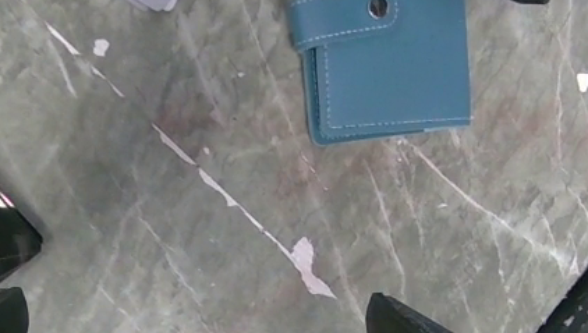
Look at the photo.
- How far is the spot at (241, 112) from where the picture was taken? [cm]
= 26.8
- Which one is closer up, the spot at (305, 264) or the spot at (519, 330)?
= spot at (305, 264)
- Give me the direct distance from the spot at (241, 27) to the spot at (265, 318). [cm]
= 13.0
